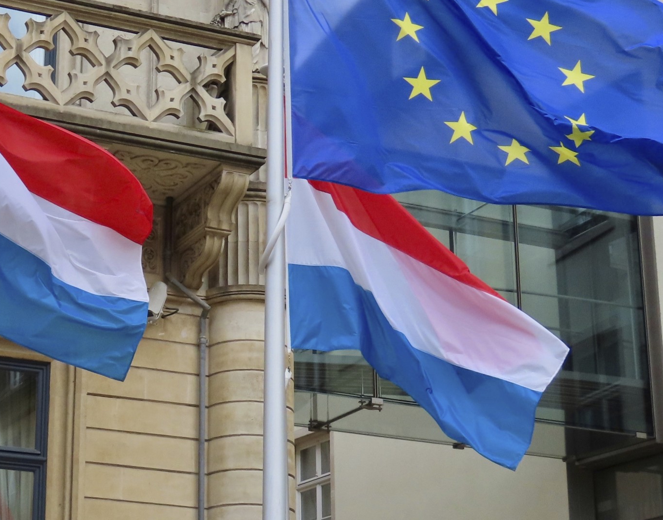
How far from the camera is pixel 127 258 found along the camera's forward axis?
9116 millimetres

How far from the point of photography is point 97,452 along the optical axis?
39.3 ft

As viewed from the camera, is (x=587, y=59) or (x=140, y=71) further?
(x=140, y=71)

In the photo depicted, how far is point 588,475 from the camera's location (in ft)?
78.2

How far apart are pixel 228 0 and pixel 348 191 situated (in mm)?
4642

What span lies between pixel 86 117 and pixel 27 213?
2802 mm

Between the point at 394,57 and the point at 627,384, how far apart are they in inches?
560

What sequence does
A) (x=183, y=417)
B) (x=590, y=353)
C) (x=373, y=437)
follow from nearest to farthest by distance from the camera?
(x=183, y=417)
(x=590, y=353)
(x=373, y=437)

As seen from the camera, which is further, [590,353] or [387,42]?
[590,353]

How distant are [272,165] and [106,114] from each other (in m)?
4.02

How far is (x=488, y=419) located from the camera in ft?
30.1

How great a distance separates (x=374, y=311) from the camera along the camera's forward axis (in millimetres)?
9038

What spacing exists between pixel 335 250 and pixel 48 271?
1.57m

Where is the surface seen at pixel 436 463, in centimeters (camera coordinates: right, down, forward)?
(167, 325, 2673)

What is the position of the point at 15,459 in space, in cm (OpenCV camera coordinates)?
(-228, 143, 1186)

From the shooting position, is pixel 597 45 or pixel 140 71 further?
pixel 140 71

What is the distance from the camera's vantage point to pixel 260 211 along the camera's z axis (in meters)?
12.8

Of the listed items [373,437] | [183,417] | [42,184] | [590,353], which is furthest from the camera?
[373,437]

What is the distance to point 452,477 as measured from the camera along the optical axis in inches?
1034

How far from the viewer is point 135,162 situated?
12030mm

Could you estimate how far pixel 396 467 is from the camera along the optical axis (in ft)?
90.9

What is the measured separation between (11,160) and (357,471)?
66.7ft

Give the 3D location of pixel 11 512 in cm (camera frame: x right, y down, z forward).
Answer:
(-229, 181, 1179)
